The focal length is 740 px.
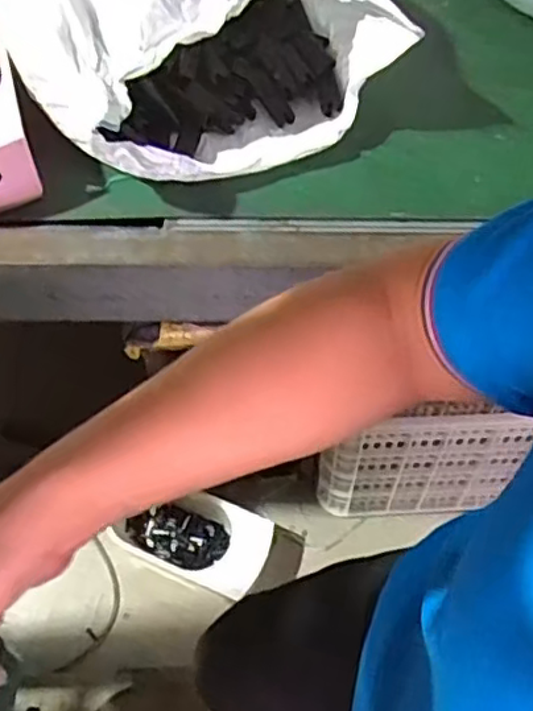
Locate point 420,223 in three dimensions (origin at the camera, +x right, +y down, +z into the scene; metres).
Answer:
(0.164, -0.141, 0.770)

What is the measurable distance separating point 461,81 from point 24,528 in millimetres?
869

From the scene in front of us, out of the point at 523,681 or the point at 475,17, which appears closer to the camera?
the point at 523,681

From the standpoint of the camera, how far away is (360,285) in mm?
380

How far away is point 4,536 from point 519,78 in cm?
86.9

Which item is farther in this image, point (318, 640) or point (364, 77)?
point (364, 77)

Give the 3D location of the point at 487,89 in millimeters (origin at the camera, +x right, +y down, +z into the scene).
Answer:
(287, -346, 919)

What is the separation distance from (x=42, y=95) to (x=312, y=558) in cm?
98.6

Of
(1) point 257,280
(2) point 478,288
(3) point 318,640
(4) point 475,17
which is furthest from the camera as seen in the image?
(4) point 475,17

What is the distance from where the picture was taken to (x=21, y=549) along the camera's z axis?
1.092ft

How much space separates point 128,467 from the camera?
349 millimetres

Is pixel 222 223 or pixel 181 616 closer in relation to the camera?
pixel 222 223

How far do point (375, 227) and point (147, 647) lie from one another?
2.989ft

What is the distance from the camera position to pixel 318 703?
0.658 m

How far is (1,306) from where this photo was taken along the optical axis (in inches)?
31.55

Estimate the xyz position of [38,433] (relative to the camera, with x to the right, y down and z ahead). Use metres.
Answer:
(-0.462, 0.154, 1.544)

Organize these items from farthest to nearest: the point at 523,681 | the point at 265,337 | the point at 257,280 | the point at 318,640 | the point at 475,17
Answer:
the point at 475,17 → the point at 257,280 → the point at 318,640 → the point at 265,337 → the point at 523,681

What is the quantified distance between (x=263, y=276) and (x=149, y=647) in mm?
866

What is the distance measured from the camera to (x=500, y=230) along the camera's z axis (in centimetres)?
32.8

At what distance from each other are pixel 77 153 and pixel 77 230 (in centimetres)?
10.2

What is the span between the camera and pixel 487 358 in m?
0.319

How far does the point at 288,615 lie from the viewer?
0.685m

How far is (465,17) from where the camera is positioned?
1027 mm
